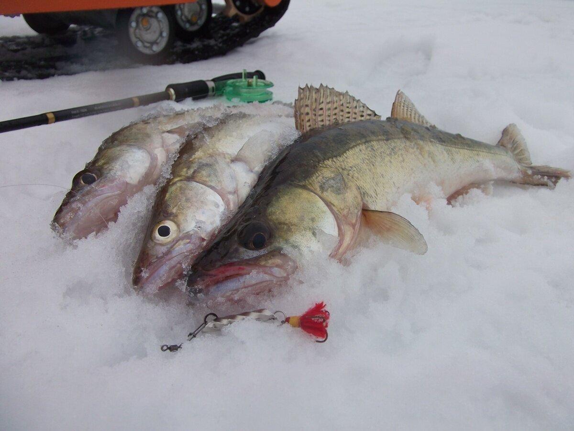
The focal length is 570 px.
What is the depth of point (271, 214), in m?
0.405
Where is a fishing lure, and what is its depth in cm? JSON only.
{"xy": [264, 315], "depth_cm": 37.5}
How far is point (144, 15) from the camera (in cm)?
90.3
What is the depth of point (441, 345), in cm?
37.5
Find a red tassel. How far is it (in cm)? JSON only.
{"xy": [312, 321], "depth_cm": 36.9}
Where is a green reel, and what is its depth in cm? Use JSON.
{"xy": [248, 89], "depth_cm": 72.7}
